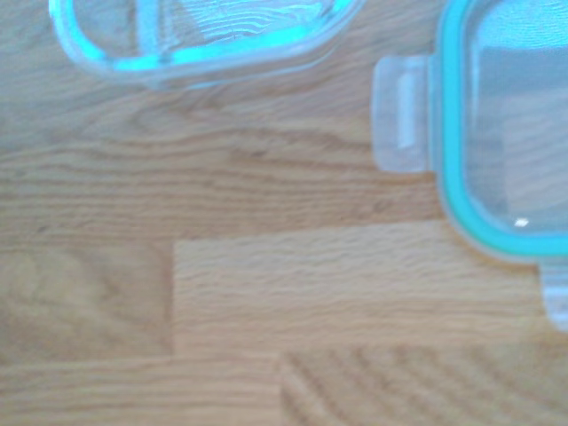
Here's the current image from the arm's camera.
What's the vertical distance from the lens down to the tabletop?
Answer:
It's 23.5 centimeters up.
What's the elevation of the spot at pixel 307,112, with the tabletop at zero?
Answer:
Its height is 0.0 centimeters.
